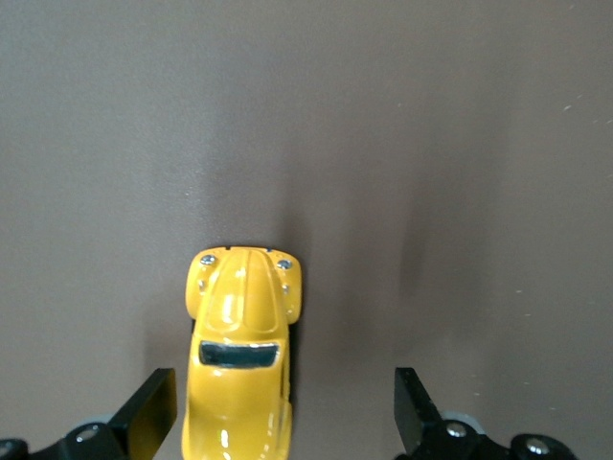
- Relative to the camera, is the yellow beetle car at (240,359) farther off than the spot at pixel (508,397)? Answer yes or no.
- no
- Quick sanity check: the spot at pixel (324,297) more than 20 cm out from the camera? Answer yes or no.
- no
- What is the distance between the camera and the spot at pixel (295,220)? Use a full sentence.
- The spot at pixel (295,220) sits 17 cm from the camera.
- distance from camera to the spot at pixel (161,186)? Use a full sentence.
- Seen from the camera, the spot at pixel (161,186) lies at a depth of 16 cm.
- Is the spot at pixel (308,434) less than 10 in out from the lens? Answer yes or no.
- yes
